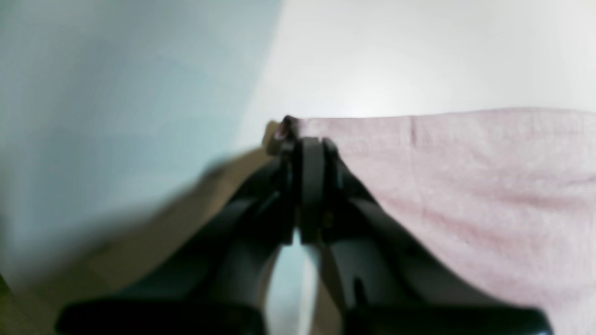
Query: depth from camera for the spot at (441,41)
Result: 14.9 cm
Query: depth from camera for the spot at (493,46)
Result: 16.0 cm
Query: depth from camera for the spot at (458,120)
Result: 14.9 cm
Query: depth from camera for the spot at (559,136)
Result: 16.5 cm
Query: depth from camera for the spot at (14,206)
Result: 9.7 cm
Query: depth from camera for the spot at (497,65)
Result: 16.1 cm
